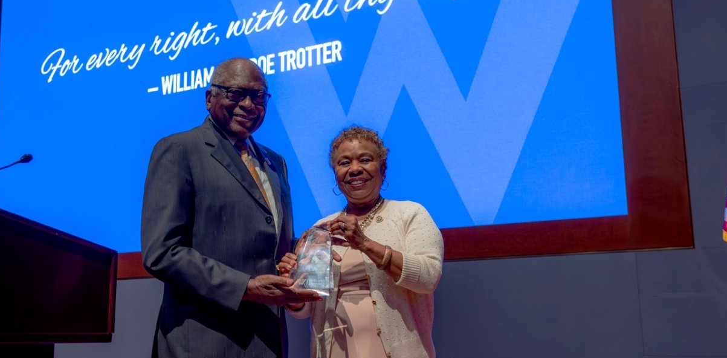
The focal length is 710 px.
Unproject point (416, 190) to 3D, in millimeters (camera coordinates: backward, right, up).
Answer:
(-2994, 226, -50)

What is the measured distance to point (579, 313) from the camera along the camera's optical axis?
8.42 ft

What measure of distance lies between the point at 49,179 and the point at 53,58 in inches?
28.4

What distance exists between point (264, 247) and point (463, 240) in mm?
1021

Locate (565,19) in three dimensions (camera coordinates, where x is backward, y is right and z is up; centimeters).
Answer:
(-278, 79, 63)

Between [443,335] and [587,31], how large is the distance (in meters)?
1.31

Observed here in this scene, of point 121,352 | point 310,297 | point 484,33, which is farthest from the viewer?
point 121,352

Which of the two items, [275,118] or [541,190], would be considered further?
[275,118]

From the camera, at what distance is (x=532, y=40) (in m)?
2.84

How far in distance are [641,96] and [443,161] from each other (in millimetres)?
812

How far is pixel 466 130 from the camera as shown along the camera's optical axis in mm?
2931

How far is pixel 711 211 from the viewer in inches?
96.5

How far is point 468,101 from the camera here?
2.95 meters

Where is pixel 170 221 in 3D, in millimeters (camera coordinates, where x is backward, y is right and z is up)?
(-1974, -538, -119)

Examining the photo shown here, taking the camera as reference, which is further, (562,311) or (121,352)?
(121,352)

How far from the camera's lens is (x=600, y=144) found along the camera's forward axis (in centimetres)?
265

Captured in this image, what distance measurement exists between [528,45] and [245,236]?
57.4 inches

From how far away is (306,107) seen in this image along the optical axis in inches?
131

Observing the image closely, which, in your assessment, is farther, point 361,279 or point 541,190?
point 541,190

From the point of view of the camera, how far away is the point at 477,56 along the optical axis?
296 cm

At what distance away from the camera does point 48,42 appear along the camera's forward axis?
415cm

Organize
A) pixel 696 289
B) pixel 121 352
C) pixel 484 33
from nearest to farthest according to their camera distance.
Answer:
pixel 696 289, pixel 484 33, pixel 121 352

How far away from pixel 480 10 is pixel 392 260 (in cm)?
137
